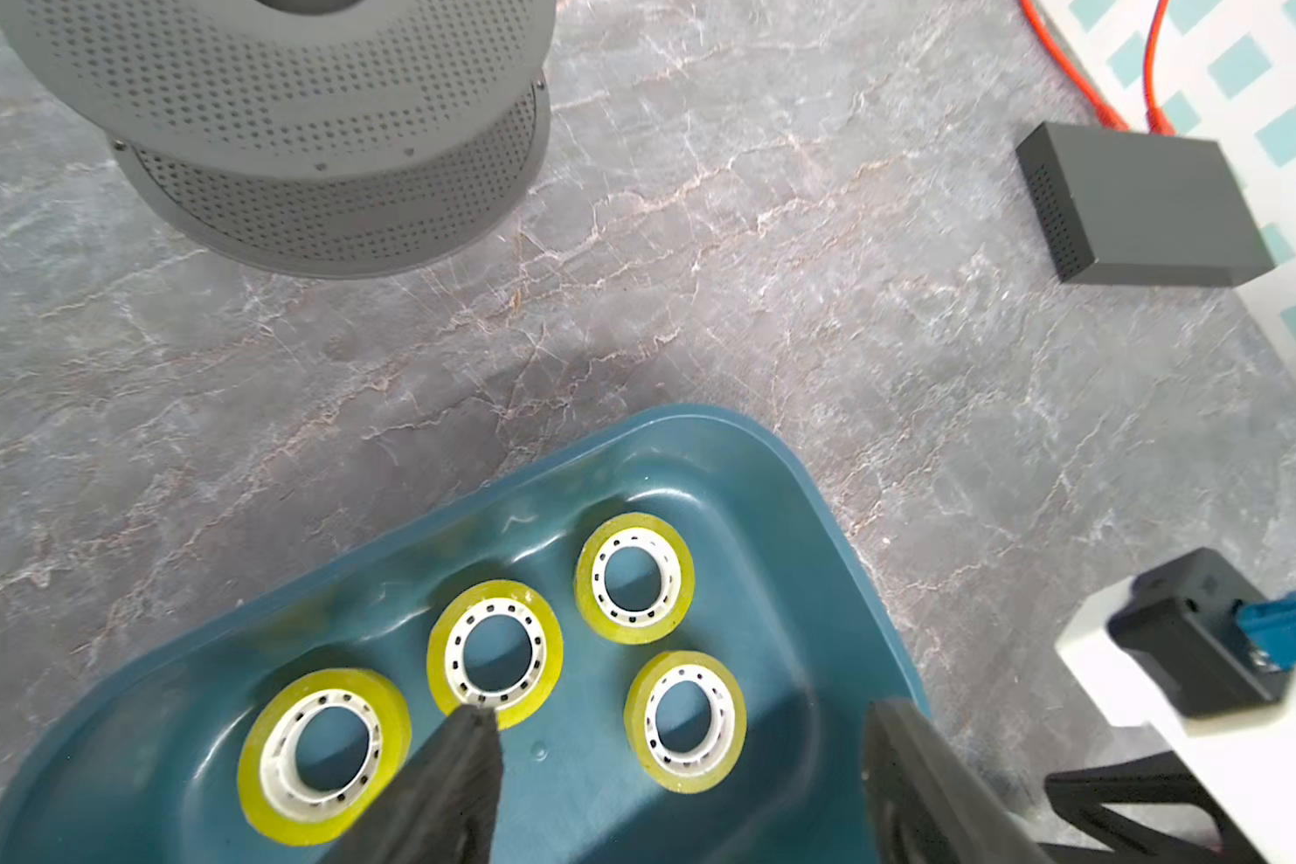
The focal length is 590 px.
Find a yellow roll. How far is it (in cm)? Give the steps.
Pixel: (633, 530)
Edges: (578, 561), (693, 596)
Size in the image = sqrt((693 - 578)^2 + (596 - 561)^2) = 120 px
Actual size ≈ 4.8 cm
Depth = focal length * actual size / size in the image = 590 * 4.8 / 120 = 23.6 cm
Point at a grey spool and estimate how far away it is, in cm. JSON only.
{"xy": [301, 54], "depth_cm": 21.9}
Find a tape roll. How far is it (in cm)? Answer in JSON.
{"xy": [301, 814], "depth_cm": 18.9}
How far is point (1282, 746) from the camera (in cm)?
15.2
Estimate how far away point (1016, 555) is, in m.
0.305
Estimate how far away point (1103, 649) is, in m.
0.176
